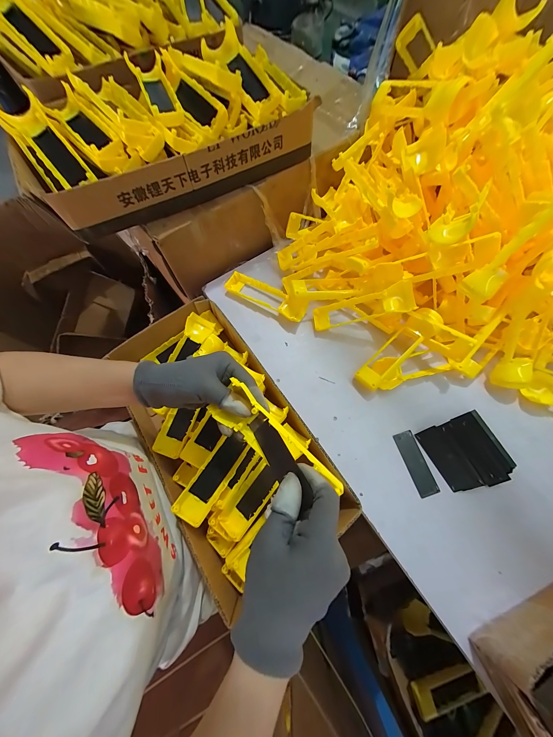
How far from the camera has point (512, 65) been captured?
0.338 m

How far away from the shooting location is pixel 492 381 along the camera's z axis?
0.384m

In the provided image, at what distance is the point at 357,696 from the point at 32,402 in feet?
2.753

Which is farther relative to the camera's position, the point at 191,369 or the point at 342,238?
the point at 342,238

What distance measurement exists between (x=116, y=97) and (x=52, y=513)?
548mm

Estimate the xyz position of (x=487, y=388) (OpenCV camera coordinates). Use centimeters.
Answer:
(35.7, 3.3, 39.9)

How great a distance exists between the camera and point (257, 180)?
414 mm

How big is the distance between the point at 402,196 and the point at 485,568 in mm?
557

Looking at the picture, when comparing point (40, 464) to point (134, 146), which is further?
point (134, 146)

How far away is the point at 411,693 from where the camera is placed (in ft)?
1.384

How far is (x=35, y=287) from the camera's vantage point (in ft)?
2.810

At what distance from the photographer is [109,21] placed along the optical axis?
402 millimetres

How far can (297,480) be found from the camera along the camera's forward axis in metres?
0.219

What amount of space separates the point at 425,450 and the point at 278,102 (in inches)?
22.85

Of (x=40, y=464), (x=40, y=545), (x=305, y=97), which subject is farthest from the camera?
(x=305, y=97)

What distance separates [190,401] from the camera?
0.845 ft

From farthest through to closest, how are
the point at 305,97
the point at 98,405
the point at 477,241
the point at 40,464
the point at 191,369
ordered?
1. the point at 305,97
2. the point at 477,241
3. the point at 98,405
4. the point at 191,369
5. the point at 40,464

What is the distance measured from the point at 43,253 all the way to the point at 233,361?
988 mm

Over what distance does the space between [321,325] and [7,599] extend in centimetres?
43.7

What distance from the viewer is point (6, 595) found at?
143 millimetres

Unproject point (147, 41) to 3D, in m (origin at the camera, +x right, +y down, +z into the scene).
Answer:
(-0.233, -0.591, 0.427)

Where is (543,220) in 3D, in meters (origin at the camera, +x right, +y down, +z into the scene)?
(0.327, -0.181, 0.289)

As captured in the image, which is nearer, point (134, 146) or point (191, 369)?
point (191, 369)
